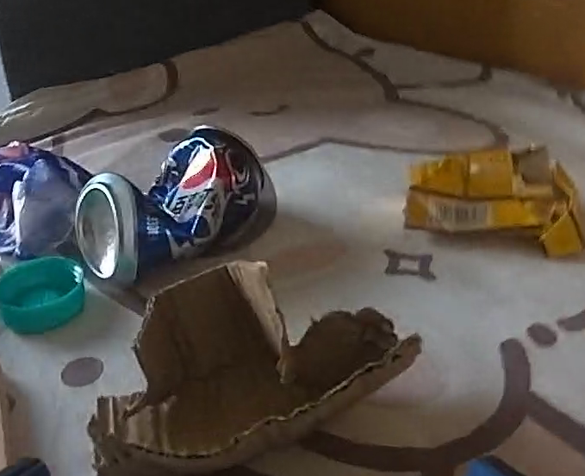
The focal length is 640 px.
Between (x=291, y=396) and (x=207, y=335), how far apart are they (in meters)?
0.04

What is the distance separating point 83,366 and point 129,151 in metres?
0.24

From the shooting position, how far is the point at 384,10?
24.85 inches

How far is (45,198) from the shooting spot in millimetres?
353

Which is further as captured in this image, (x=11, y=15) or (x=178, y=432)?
(x=11, y=15)

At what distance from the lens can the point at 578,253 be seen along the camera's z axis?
0.32 metres

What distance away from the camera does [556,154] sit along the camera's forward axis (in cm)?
41.3

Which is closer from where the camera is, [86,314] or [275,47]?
[86,314]

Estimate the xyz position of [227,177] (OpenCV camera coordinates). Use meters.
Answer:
(-0.034, -0.032, 0.337)

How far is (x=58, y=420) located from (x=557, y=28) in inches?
17.92

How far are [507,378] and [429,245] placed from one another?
0.344 feet

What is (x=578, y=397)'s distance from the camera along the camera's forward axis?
9.14 inches

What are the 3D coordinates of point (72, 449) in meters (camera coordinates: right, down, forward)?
(-0.087, 0.082, 0.232)

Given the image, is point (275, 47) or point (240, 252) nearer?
point (240, 252)

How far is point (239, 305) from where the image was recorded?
0.24m

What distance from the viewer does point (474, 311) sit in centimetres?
28.6

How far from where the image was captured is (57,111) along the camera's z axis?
0.57 m

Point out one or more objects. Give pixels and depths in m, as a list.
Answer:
- blue wrapper (22,196): 0.353 m
